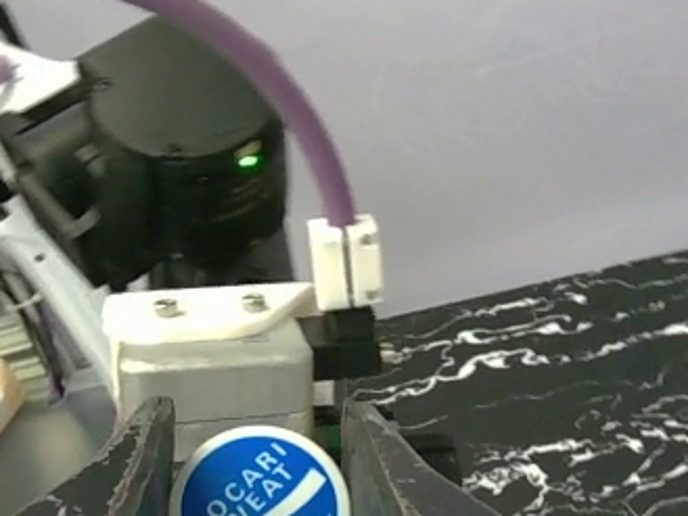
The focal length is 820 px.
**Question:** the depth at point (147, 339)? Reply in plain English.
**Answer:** Its depth is about 17.4 cm.

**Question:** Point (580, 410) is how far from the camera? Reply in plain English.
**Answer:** Maybe 68.4 cm.

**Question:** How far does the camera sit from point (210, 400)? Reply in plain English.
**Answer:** 17.5 cm or so.

